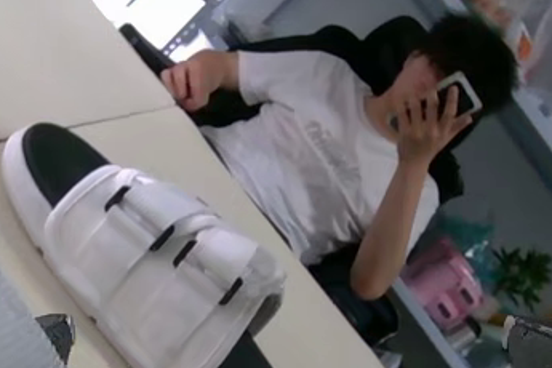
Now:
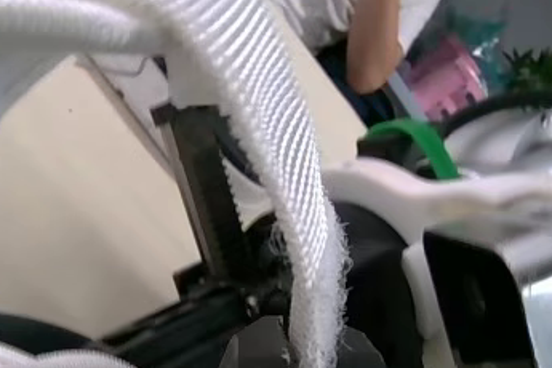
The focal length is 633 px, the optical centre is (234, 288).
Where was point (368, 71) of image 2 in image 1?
[375, 281]
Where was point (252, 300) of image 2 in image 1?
out of view
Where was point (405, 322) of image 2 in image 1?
out of view
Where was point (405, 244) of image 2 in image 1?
out of view
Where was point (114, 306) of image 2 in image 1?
out of view
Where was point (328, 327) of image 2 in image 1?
out of view
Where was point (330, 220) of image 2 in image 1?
out of view
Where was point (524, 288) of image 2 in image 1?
out of view
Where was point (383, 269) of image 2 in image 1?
out of view
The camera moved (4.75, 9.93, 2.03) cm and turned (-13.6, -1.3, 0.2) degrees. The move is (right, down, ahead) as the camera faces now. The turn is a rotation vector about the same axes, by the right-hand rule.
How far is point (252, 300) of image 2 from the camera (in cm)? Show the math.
Same point in image 1: out of view, so can't triangulate
Depth by eye: about 15.0 cm
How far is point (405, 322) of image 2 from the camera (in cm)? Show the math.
Same point in image 1: out of view, so can't triangulate
Depth by eye: about 14.4 cm
